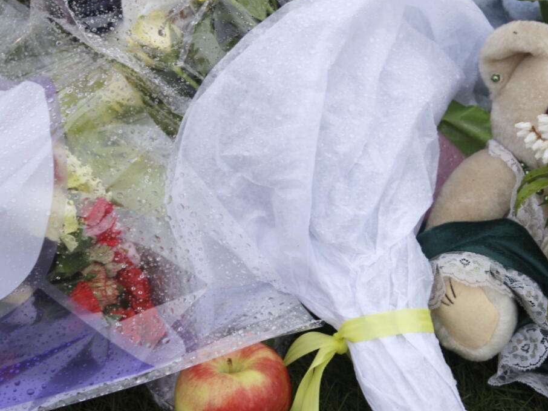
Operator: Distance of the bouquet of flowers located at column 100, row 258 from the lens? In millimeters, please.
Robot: 709mm
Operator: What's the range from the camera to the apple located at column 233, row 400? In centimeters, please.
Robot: 69cm
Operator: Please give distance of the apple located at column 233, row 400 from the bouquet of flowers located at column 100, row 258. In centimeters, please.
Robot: 13cm
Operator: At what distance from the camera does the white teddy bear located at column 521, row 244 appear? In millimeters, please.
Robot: 767mm
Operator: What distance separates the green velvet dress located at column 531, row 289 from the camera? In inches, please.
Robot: 30in
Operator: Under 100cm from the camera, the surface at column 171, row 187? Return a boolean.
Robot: true
